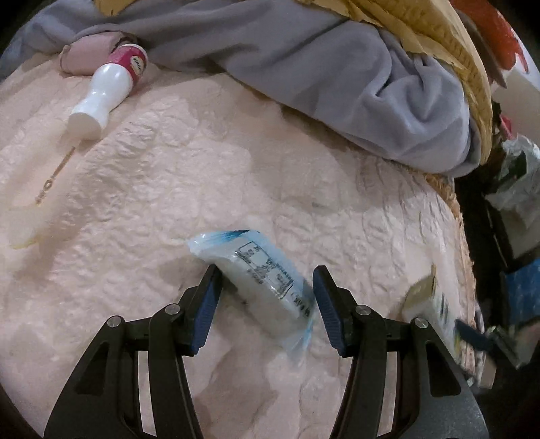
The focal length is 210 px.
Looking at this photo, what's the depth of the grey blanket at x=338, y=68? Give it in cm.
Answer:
approx. 14.5 centimetres
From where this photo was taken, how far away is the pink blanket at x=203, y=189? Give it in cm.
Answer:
approx. 14.1 centimetres
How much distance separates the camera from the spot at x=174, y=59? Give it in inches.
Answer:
approx. 6.7 inches
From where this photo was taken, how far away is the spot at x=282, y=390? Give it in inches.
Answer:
approx. 3.8 inches
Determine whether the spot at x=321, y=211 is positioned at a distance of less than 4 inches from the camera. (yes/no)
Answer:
no
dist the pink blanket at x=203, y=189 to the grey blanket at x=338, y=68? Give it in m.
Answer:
approx. 0.161 metres
